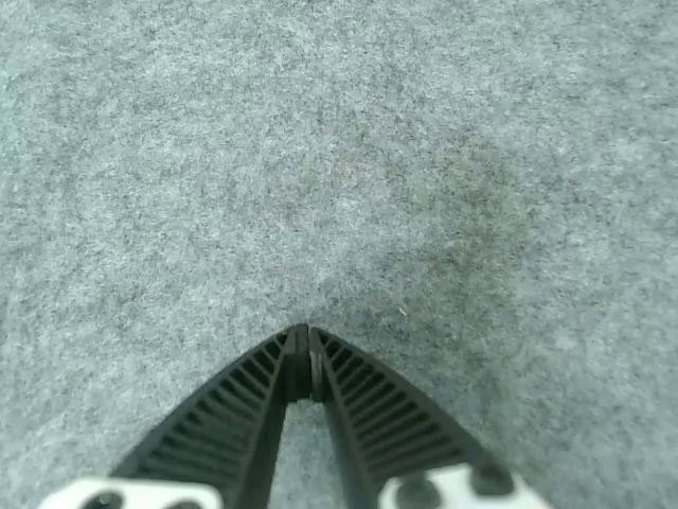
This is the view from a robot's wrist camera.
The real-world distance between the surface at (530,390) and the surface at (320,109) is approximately 128 mm.
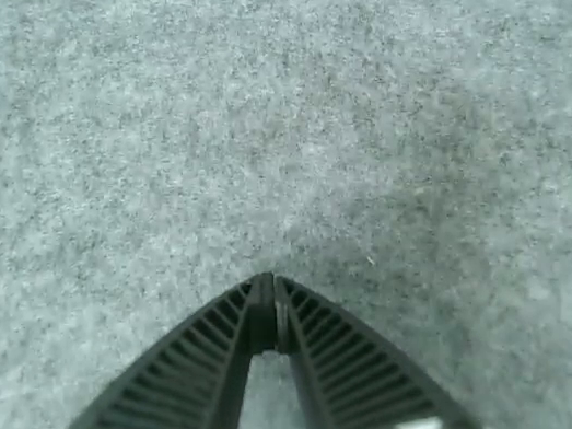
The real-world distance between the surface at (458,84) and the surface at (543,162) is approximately 41 mm.
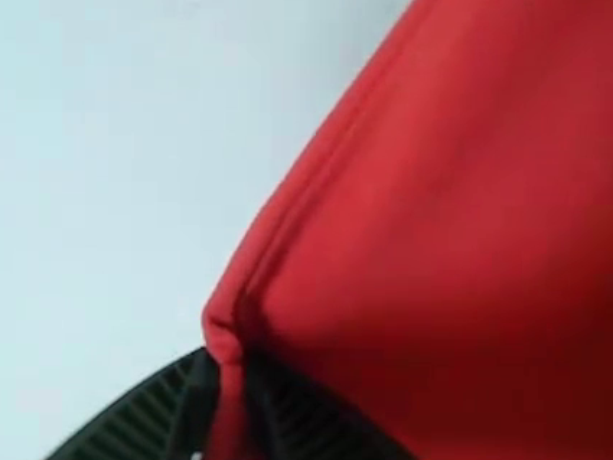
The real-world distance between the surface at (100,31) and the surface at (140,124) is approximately 50 mm.
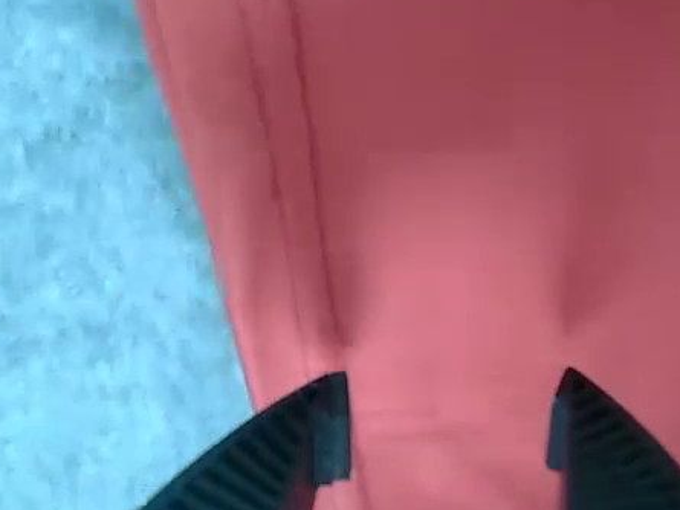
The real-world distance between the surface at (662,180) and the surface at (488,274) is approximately 34 mm.
